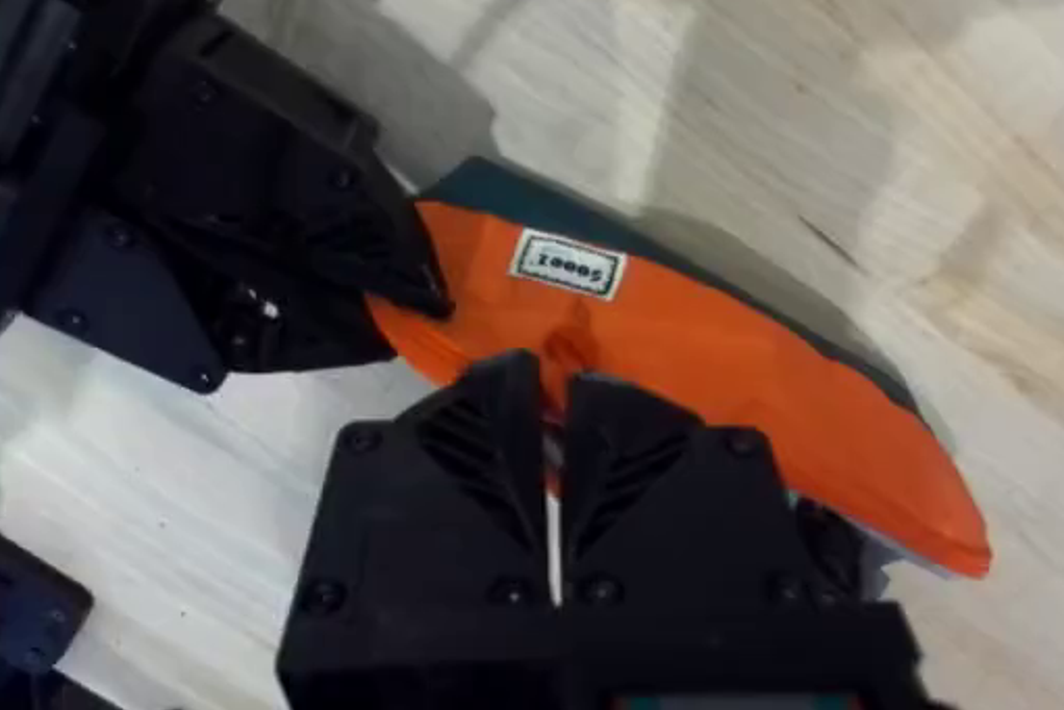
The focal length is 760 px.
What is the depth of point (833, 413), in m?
0.236
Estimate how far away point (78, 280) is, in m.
0.191
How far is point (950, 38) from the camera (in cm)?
25.3
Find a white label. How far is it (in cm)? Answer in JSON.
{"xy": [561, 263], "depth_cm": 25.4}
